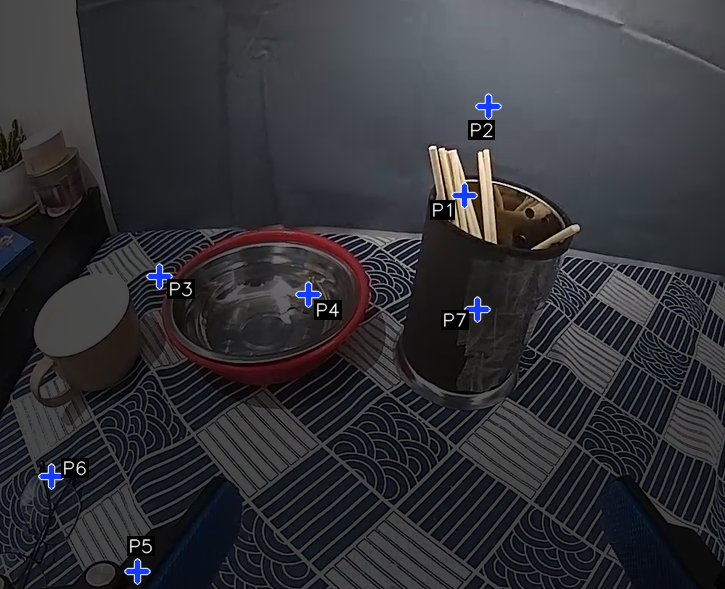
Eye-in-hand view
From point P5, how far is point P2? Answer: about 47.8 cm
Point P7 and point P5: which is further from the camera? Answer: point P7
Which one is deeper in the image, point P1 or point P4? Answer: point P4
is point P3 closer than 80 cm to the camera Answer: yes
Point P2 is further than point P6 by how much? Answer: about 15.1 cm
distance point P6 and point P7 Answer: about 36.4 cm
